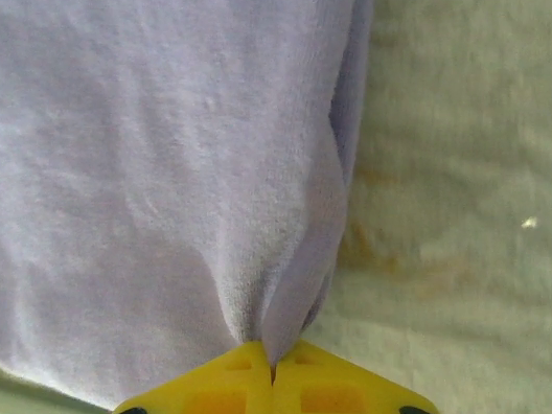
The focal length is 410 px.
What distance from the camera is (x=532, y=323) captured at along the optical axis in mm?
94

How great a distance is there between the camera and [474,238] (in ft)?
0.291

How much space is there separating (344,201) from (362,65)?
28mm

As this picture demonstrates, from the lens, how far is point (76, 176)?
10.6 centimetres

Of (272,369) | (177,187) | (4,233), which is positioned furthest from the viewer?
(4,233)

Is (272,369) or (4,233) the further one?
(4,233)

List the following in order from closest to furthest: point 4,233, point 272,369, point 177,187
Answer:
point 272,369 → point 177,187 → point 4,233

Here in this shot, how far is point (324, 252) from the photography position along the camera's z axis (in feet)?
0.294

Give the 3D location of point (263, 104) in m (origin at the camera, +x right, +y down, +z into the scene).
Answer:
(-0.003, -0.021, 0.085)

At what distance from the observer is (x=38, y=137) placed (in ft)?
0.342

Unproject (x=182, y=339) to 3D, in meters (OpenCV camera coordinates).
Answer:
(-0.026, 0.037, 0.113)

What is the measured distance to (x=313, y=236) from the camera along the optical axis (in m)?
0.089

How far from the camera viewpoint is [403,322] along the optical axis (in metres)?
0.102

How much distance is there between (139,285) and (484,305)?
8.8cm

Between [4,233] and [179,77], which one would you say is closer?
[179,77]

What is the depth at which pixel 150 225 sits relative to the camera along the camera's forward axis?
4.17 inches

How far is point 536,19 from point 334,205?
1.90 inches

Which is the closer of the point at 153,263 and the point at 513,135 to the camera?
the point at 513,135

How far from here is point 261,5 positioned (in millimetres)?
79

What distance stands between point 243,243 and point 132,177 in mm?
34

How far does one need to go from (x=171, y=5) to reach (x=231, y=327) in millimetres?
74

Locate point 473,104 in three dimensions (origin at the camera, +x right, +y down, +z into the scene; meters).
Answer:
(0.037, -0.020, 0.078)

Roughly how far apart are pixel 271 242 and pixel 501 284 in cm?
5.2
